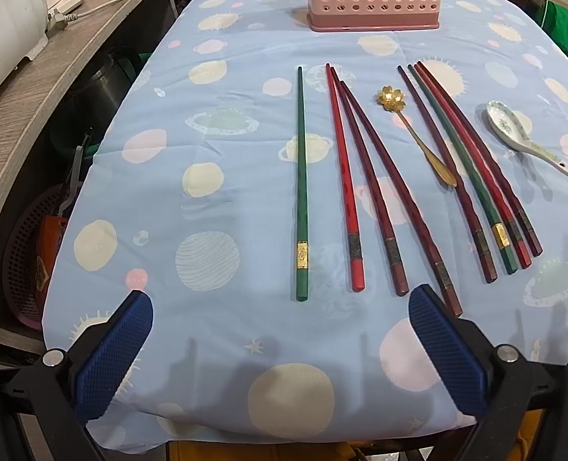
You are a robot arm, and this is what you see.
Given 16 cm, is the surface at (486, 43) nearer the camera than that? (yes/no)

no

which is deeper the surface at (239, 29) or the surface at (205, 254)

the surface at (239, 29)

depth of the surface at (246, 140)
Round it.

26 cm

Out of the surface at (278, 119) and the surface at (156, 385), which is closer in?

the surface at (156, 385)

